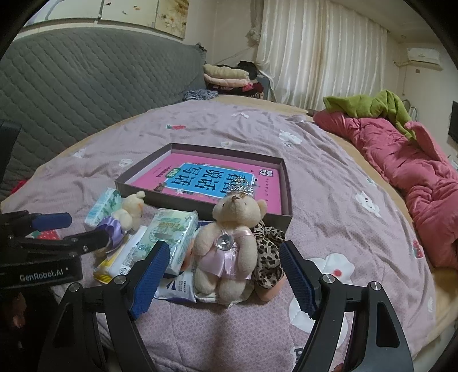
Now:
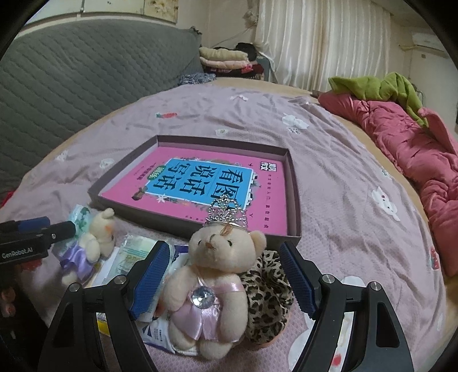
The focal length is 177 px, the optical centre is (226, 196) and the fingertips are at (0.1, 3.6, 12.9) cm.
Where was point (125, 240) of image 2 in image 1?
[158, 213]
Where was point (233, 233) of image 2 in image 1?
[246, 198]
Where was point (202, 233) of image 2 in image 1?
[225, 199]
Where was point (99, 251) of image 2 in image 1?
[132, 223]
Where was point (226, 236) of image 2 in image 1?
[242, 198]
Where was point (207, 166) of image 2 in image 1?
[215, 170]
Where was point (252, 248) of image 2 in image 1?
[259, 210]
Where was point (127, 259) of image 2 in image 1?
[161, 225]
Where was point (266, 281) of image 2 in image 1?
[268, 238]
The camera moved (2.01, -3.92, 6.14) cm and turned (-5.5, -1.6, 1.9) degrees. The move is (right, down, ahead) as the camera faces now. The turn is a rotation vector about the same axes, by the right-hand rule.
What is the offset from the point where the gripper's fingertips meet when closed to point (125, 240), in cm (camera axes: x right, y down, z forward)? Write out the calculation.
In image 1: (158, 213)
Lens distortion: too large to triangulate
Depth by eye ≈ 14.6 cm
Right of the camera ≈ -9.6 cm
Down from the camera ≈ 4.2 cm
From the fingertips = (right, down, depth) − fingertips = (-9.6, 4.2, 14.6) − (0.1, 3.6, 12.9) = (-9.7, 0.6, 1.7) cm
Between the fingers? no
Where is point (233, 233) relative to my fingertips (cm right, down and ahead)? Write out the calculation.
In image 1: (246, 198)
Lens distortion: small
Without the rotation = (246, 198) rotated by (5.5, 1.6, -1.9) degrees = (251, 180)
Parallax in y = 180 − 233 = -53 px
Pixels from centre = 180 − 196 = -16 px
Depth = (focal length × move down − pixels from centre × move ahead) / parallax = (177 × (-3.92) − (-16) × 6.14) / (-53) = (-693.84 − (-98.24)) / (-53) = -595.6 / (-53) = 11.2 cm
Right of the camera = (x − centre x) × depth / focal length = (233 − 226) × 11.2 / 177 = 0.4 cm
Down from the camera = (y − centre y) × depth / focal length = (233 − 196) × 11.2 / 177 = 2.3 cm
From the fingertips = (right, down, depth) − fingertips = (0.4, 2.3, 11.2) − (0.1, 3.6, 12.9) = (0.3, -1.3, -1.7) cm
Between the fingers? maybe
